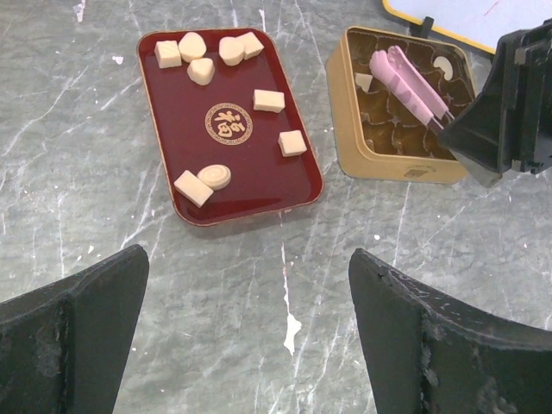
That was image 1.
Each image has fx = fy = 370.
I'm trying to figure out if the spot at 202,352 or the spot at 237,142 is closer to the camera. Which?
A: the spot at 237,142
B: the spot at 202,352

B

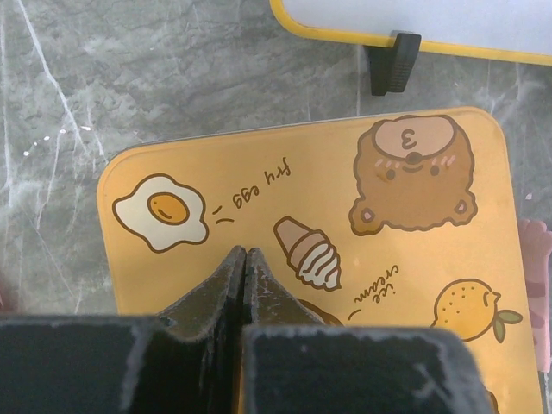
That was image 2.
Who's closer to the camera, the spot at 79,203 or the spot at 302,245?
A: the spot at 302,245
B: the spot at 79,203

A

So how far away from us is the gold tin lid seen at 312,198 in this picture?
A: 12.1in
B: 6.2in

B

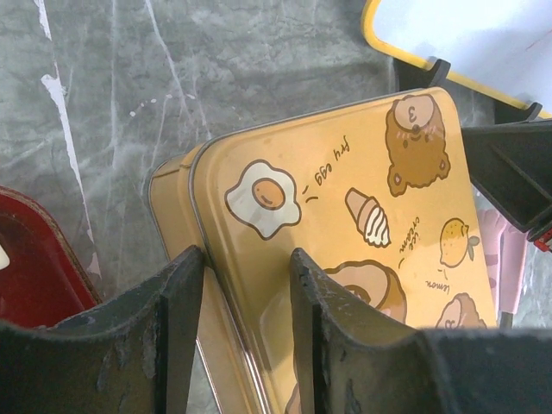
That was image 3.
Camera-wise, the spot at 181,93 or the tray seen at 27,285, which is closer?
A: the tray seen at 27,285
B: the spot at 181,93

A

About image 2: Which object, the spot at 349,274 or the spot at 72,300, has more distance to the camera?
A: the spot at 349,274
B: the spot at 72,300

B

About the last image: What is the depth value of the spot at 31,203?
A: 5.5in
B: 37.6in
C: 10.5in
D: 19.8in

A

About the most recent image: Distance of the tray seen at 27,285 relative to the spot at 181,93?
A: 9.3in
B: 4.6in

B

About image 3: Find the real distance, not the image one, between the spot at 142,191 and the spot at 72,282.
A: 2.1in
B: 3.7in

A

